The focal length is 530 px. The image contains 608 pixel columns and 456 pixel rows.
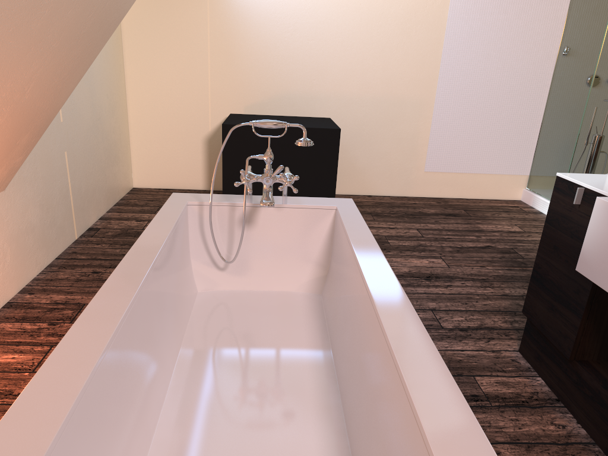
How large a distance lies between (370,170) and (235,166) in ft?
5.53

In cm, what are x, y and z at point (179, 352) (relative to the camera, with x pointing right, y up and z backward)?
(-42, -35, -177)

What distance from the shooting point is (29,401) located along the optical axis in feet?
2.99

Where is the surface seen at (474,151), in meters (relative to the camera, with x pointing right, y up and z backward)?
(1.66, 0.95, -5.14)

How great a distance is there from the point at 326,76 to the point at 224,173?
1545mm

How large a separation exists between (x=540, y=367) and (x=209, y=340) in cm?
143

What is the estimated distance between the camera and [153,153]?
4984mm

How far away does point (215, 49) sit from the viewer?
15.4ft

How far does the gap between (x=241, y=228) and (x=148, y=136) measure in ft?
10.2

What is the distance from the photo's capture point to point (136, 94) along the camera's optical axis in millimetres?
4780

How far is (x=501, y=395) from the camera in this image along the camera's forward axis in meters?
2.14

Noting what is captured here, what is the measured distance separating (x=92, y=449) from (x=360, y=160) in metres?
4.39

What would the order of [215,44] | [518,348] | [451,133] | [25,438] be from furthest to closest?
1. [451,133]
2. [215,44]
3. [518,348]
4. [25,438]

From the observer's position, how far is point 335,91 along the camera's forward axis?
4.87 metres

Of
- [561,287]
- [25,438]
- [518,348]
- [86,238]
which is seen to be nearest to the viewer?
[25,438]

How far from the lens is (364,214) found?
4.57 m

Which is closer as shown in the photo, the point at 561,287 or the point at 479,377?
the point at 561,287

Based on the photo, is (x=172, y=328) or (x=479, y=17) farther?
(x=479, y=17)

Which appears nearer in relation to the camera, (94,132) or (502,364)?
(502,364)

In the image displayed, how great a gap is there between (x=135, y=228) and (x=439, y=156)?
2957 mm

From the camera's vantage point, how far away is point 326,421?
4.85ft

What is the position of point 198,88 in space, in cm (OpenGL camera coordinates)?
(-97, 146, -480)

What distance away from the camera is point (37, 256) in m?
3.02
